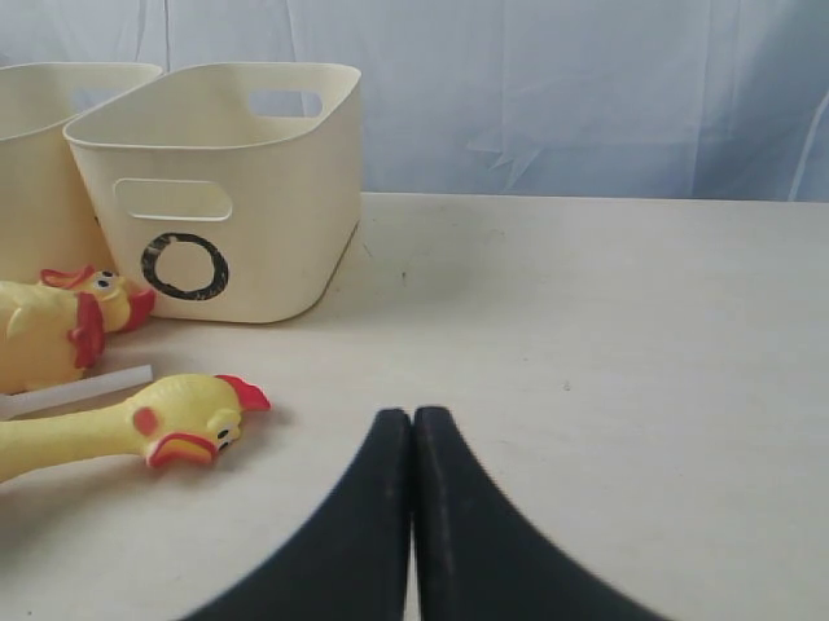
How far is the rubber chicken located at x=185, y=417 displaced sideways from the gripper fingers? Roughly 12 centimeters left for the rubber chicken located at x=185, y=417.
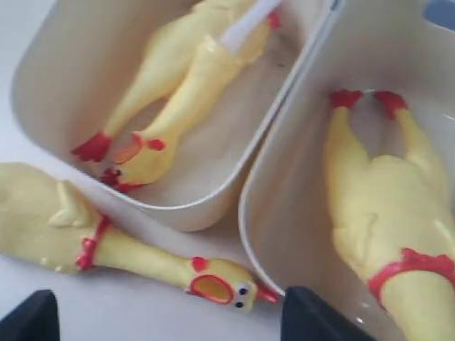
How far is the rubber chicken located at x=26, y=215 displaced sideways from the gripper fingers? Roughly 12 centimeters left for the rubber chicken located at x=26, y=215.
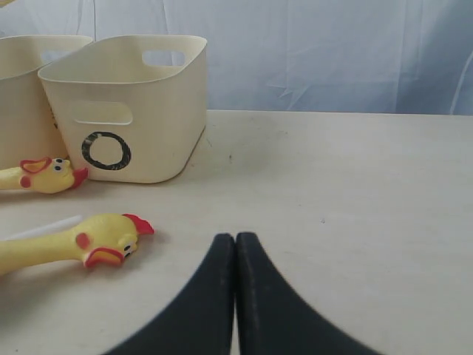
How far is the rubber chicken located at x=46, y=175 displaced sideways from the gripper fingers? Roughly 23 centimeters left for the rubber chicken located at x=46, y=175.
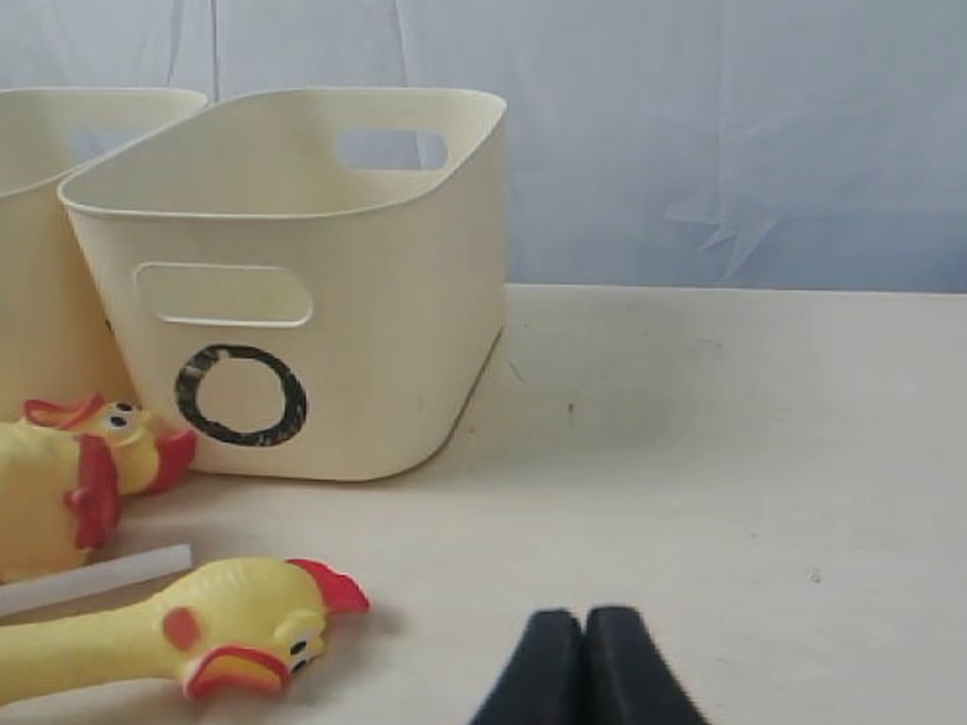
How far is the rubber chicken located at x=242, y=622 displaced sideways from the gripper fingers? Roughly 12 centimeters left for the rubber chicken located at x=242, y=622.
